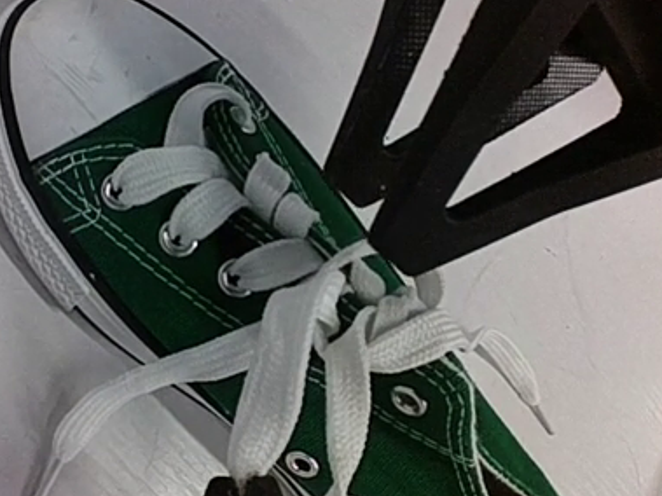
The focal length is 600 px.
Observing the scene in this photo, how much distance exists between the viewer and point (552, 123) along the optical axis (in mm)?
329

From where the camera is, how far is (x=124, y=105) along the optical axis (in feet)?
0.479

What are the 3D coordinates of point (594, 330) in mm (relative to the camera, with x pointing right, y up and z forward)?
(131, -42, 275)

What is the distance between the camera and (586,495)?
0.780 ft

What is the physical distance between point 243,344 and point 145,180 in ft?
0.148

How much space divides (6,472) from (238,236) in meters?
0.092

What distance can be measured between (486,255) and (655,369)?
0.135m

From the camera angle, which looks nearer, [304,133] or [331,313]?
[331,313]

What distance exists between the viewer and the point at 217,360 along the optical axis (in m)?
0.137

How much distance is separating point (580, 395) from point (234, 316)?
0.610ft

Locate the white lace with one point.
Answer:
(290,353)

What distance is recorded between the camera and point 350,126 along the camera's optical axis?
0.134m

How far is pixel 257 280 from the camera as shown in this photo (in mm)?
140

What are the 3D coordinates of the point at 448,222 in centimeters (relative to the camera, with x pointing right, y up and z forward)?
(2.2, 0.5, 11.0)

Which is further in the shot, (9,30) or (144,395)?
(144,395)

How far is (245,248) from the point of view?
0.146m

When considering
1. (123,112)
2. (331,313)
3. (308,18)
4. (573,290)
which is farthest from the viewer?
(573,290)

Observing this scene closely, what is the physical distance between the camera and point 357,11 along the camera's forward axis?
272mm
